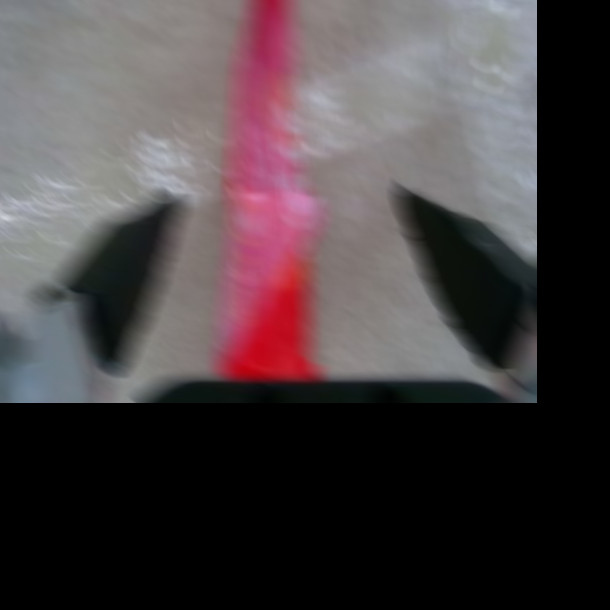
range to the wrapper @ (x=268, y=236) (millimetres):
151
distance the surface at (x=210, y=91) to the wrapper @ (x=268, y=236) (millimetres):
86
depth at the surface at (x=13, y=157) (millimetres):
182
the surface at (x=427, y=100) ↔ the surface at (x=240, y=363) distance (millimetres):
174
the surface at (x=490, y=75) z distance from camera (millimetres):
183
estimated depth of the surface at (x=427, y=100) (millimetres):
183
